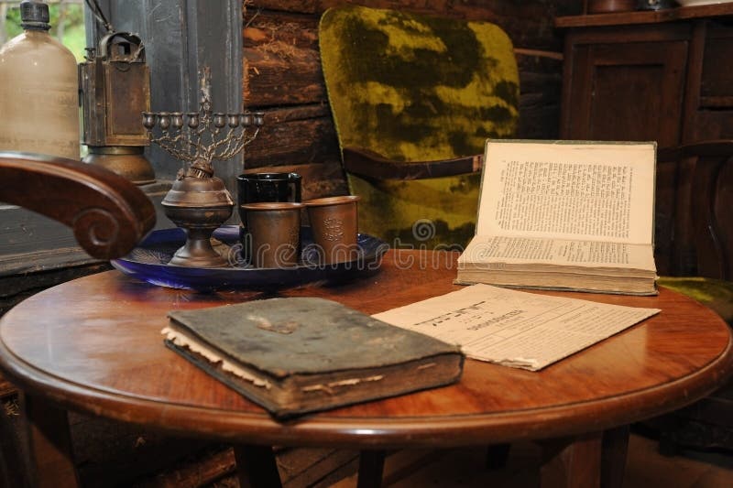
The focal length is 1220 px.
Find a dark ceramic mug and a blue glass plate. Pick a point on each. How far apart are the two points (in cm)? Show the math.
Dark ceramic mug: pixel (264, 194), depth ≈ 149.5 cm
Blue glass plate: pixel (238, 272), depth ≈ 135.5 cm
Gap in the image plane ≈ 9.4 cm
Depth gap = 149.5 − 135.5 = 14.0 cm
Straight-line distance = √(gap in the image plane² + depth gap²) = √(9.4² + 14.0²) = 16.9 cm
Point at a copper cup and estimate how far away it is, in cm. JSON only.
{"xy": [274, 233], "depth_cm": 142.1}
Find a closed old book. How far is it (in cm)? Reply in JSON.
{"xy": [308, 352], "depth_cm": 106.0}
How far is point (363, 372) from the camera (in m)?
1.04
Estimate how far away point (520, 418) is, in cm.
103.5
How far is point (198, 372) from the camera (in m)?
1.11
